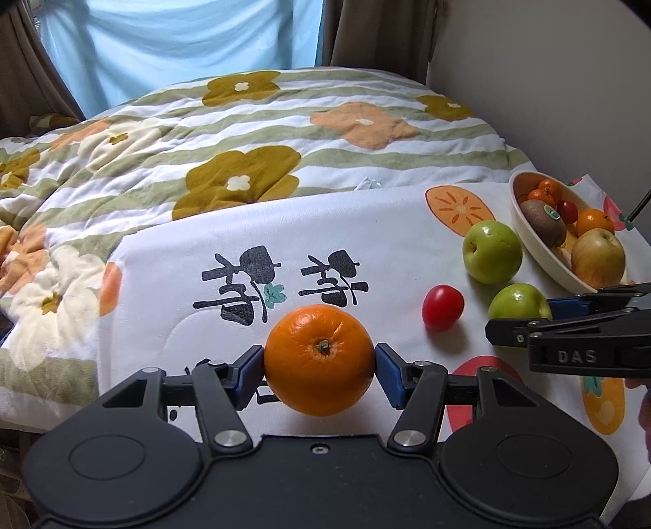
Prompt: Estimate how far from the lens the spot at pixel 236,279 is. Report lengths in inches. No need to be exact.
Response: 9 in.

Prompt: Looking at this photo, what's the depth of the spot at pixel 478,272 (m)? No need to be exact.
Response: 0.22 m.

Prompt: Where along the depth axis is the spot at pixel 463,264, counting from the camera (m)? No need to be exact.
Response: 0.25 m.

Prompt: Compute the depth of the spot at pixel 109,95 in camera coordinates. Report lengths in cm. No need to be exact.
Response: 95 cm.

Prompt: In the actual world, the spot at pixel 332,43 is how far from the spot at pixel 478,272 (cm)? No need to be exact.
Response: 139 cm.

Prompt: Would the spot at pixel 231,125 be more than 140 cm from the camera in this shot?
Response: Nope.

